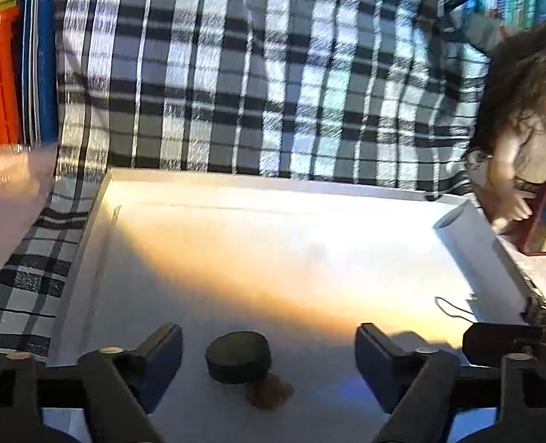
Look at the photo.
which is deeper the surface at (x=387, y=58) or the surface at (x=174, y=274)
Tell me briefly.
My answer is the surface at (x=387, y=58).
which is deeper the surface at (x=313, y=19) or the surface at (x=409, y=424)
Tell me briefly.
My answer is the surface at (x=313, y=19).
which is deeper the surface at (x=51, y=144) or the surface at (x=136, y=63)
Tell me briefly.
My answer is the surface at (x=51, y=144).
In this image, is the surface at (x=322, y=26) over 64 centimeters away from the camera? Reply YES or NO.
NO
I'd like to know the distance between the surface at (x=51, y=144) and the surface at (x=174, y=274). Tell me briefly.
Somewhere around 21.0 centimeters.
In three-dimensional space, how far apart are the surface at (x=313, y=19) and the surface at (x=387, y=58)? Tell me briefly.
roughly 8.0 centimeters
